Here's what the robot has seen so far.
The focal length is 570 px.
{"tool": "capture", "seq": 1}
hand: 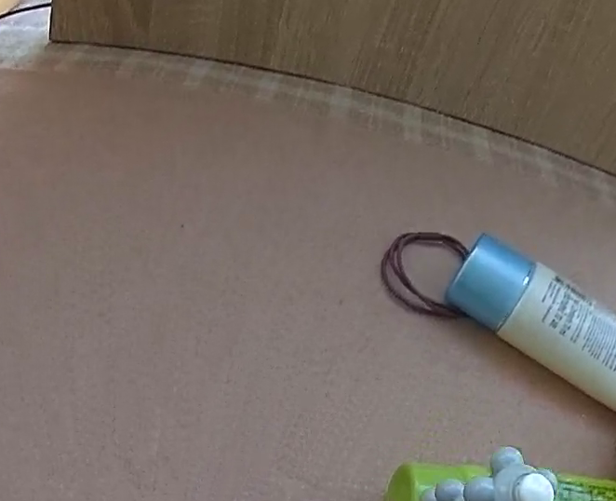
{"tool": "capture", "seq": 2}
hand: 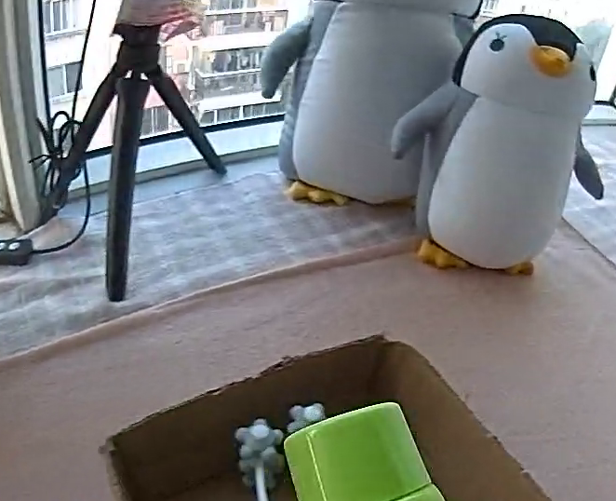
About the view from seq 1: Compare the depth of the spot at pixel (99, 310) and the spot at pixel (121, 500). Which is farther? spot at pixel (99, 310)
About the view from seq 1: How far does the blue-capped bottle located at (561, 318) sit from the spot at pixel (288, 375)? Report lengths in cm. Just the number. 11.7
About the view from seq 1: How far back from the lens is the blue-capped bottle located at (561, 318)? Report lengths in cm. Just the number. 22.6
